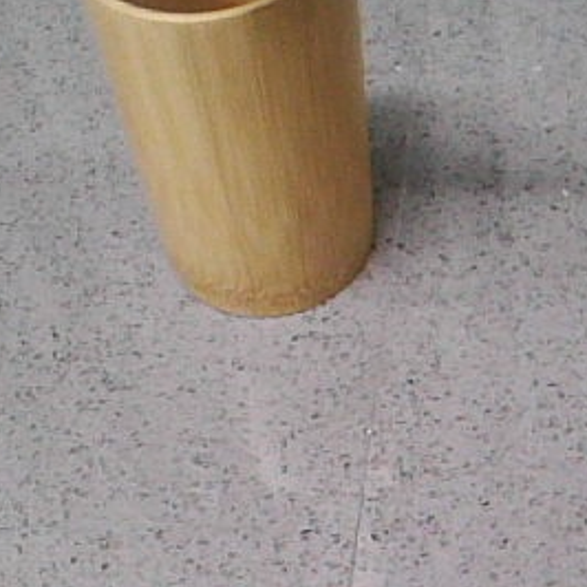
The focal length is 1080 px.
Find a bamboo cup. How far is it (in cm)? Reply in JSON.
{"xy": [237, 115], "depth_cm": 30.8}
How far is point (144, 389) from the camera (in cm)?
37.8
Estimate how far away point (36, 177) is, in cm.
44.0
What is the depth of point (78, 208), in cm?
42.9
